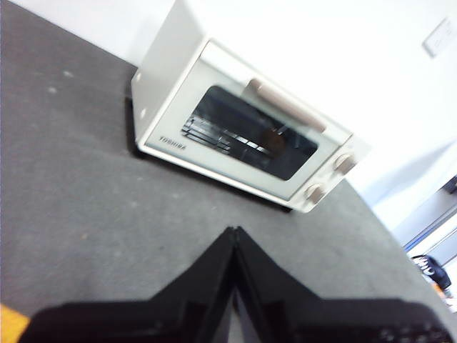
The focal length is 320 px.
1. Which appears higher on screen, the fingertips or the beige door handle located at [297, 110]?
the beige door handle located at [297, 110]
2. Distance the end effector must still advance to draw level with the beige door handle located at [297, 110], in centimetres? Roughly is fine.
33cm
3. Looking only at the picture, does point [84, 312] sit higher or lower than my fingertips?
lower
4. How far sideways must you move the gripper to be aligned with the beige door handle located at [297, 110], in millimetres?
right 84mm
